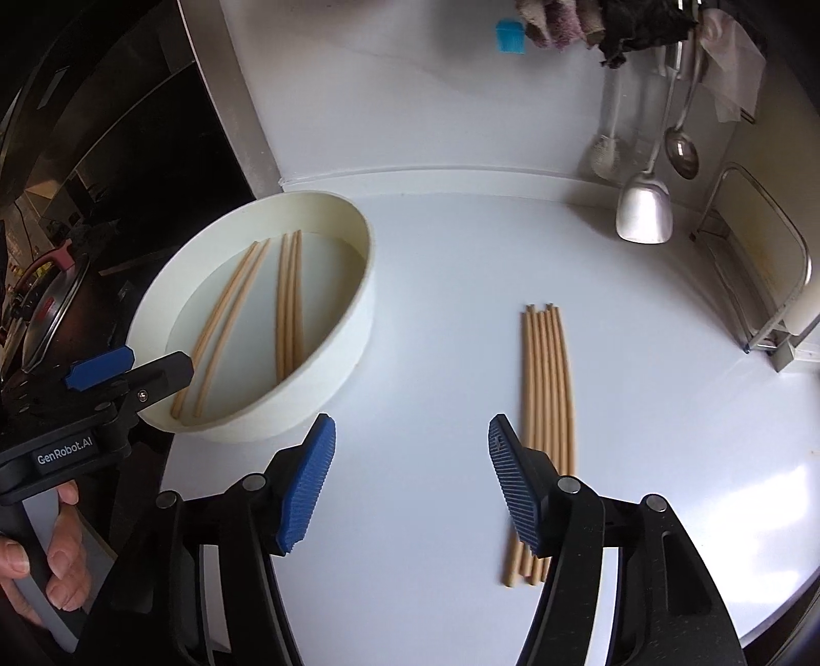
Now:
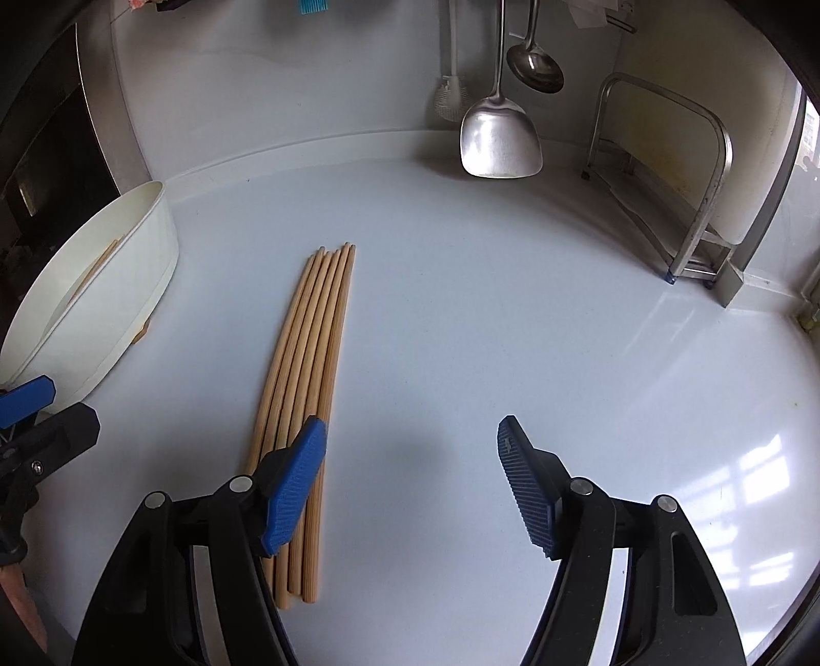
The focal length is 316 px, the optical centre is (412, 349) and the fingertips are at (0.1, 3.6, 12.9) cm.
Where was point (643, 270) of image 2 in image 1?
[729, 340]
